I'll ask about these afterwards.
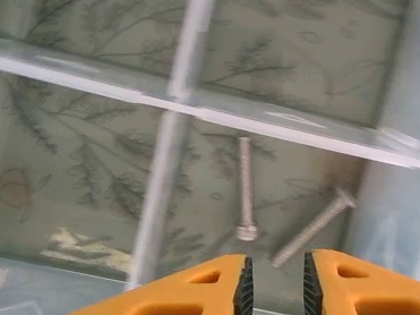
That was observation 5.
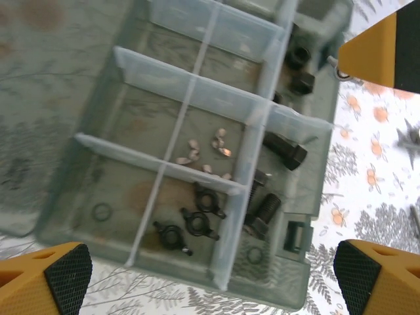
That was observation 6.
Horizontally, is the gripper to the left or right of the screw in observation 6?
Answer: left
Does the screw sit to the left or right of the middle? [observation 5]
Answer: right
